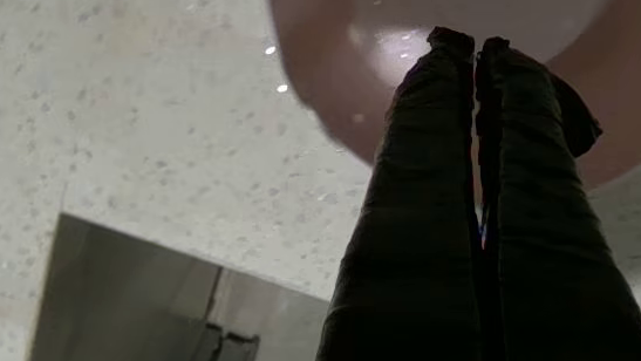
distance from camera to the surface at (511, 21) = 24 cm
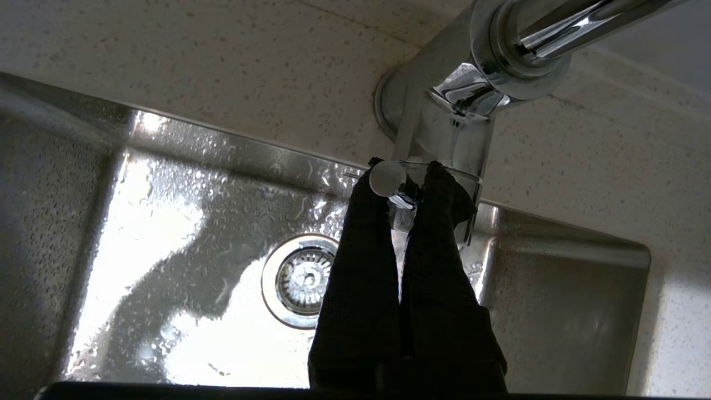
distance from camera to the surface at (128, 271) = 40 cm
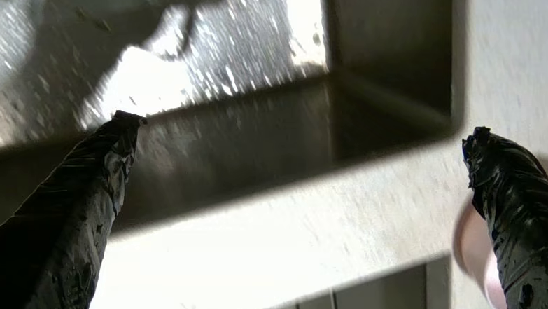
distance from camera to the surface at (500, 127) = 39 cm
